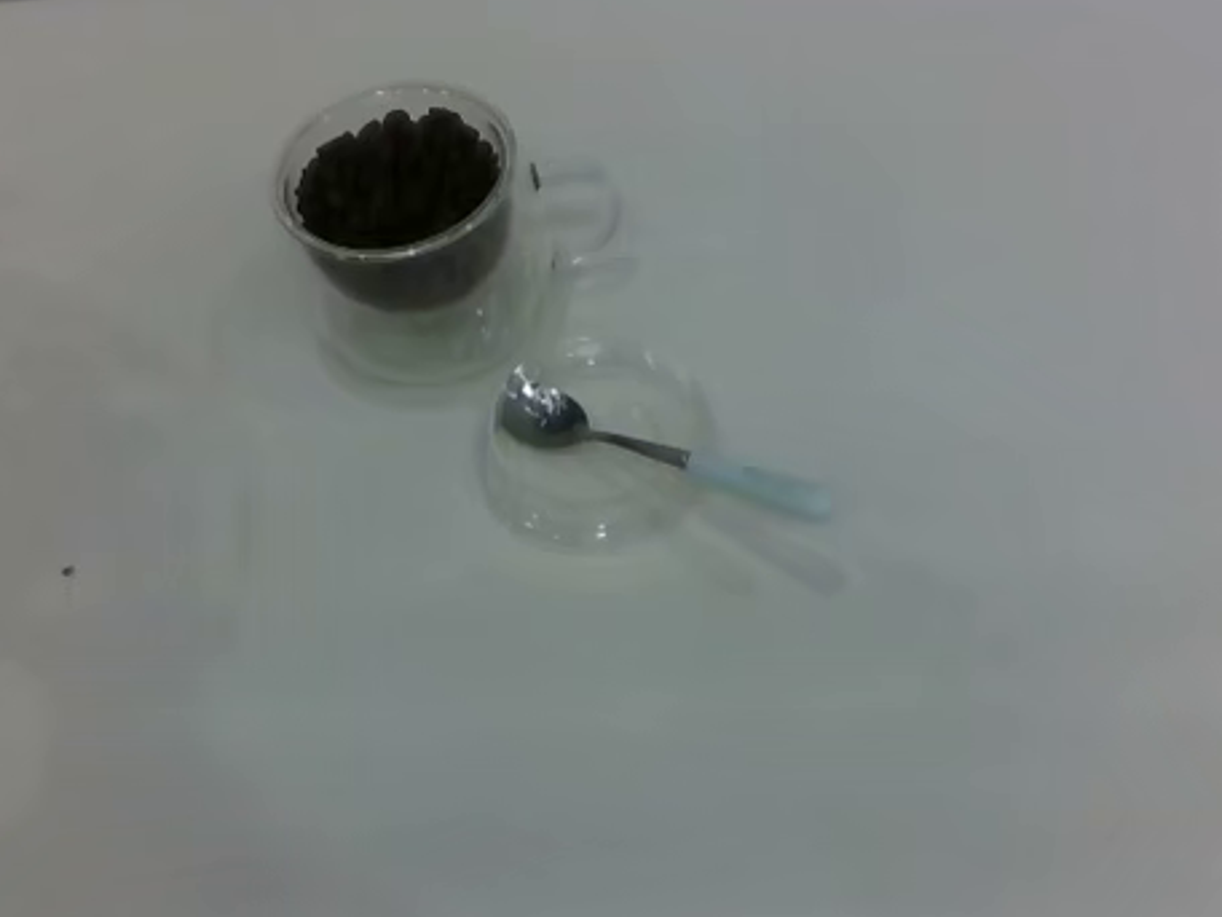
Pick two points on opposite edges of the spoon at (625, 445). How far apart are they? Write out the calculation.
Actual size ≈ 12.5 cm
Edge pixels: (504, 398), (819, 521)
Size in pixels = √((819 - 504)² + (521 - 398)²) = 338 px
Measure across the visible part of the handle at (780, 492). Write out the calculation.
Actual size ≈ 5.4 cm
Edge pixels: (686, 466), (833, 507)
Size in pixels = √((833 - 686)² + (507 - 466)²) = 153 px
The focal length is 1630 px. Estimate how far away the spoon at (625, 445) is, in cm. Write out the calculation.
Depth = focal length × actual size / size in pixels = 1630 × 12.5 / 338 = 60.3 cm
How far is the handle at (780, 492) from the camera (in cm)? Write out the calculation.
Depth = focal length × actual size / size in pixels = 1630 × 5.4 / 153 = 57.5 cm
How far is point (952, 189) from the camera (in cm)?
62.9
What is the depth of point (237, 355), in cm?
62.7
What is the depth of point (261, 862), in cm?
51.5
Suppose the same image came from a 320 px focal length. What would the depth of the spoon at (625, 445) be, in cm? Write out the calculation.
Depth = focal length × actual size / size in pixels = 320 × 12.5 / 338 = 11.8 cm
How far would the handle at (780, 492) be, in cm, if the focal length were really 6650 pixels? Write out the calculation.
Depth = focal length × actual size / size in pixels = 6650 × 5.4 / 153 = 234.7 cm
